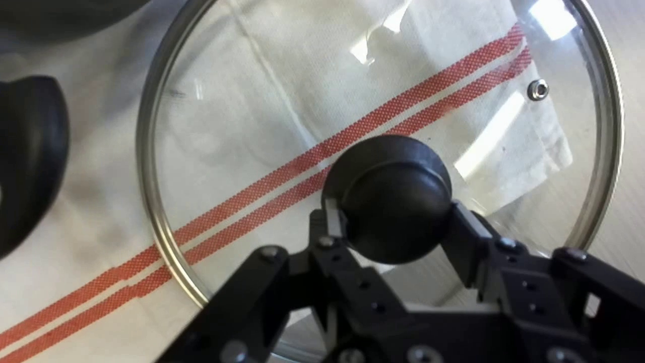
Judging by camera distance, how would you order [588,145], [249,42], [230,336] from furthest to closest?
[588,145] → [249,42] → [230,336]

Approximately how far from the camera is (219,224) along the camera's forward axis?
231 mm

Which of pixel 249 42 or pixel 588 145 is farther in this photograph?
pixel 588 145

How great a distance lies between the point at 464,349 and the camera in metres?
0.084

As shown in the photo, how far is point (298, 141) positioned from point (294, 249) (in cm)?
6.9

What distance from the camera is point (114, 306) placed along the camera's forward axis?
242mm

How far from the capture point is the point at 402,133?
0.724 ft

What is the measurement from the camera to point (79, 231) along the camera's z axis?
0.229 metres

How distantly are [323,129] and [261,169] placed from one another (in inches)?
1.74

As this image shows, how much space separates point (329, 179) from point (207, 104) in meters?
0.092

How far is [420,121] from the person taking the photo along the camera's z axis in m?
0.219

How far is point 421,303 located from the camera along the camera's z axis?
0.823 feet

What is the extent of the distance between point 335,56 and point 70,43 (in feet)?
0.478

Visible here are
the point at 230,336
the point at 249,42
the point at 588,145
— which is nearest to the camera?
the point at 230,336

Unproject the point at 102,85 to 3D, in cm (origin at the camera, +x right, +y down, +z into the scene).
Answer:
(-12.5, -5.5, 20.9)

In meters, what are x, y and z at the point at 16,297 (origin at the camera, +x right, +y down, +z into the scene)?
(-0.197, 0.074, 0.238)

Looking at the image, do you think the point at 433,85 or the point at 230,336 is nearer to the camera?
the point at 230,336

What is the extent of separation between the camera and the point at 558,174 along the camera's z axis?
23.1cm

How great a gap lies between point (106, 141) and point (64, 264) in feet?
0.281

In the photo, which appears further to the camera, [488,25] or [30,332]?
[30,332]

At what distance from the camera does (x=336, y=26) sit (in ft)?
0.671

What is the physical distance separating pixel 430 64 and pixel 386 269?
13.0cm

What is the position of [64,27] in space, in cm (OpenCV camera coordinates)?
(-13.9, -8.3, 19.9)
